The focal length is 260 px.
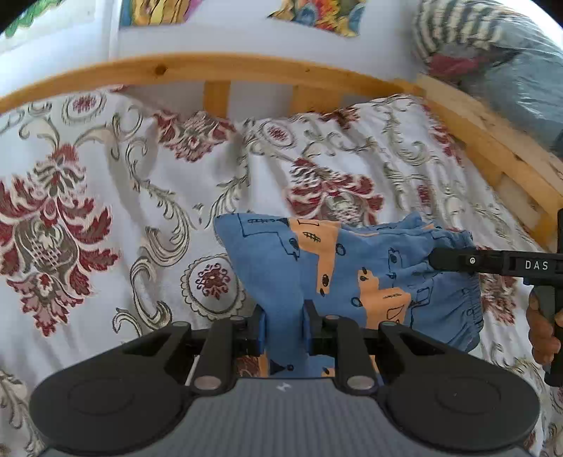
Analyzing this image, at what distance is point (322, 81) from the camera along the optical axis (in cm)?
48.3

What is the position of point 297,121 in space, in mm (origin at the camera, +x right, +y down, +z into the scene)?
(24, -243, 478)

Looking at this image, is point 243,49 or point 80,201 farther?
point 243,49

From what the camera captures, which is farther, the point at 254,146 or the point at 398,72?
the point at 398,72

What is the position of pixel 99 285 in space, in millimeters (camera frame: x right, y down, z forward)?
(-179, 40, 203)

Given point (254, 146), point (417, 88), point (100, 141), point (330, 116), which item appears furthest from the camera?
point (417, 88)

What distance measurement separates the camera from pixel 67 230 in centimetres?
19.5

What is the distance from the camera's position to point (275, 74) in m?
0.435

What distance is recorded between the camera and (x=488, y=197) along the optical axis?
436mm

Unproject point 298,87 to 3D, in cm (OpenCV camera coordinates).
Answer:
(2.7, -32.8, 47.8)

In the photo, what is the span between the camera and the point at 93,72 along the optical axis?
0.266 m

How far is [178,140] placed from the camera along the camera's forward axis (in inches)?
13.58

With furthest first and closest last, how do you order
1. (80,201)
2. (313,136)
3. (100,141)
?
1. (313,136)
2. (100,141)
3. (80,201)

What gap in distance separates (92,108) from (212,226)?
23.7 cm

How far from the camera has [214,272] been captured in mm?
257

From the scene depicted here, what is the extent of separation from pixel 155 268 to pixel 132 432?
0.230 meters

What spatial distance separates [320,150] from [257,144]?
0.382 ft

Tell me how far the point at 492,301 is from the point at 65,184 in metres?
0.588

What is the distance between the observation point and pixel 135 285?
8.69 inches

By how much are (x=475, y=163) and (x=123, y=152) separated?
2.352 ft

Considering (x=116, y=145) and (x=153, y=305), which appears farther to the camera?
(x=116, y=145)

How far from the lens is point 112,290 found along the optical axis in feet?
0.681

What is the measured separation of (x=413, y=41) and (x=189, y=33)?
57.7 cm
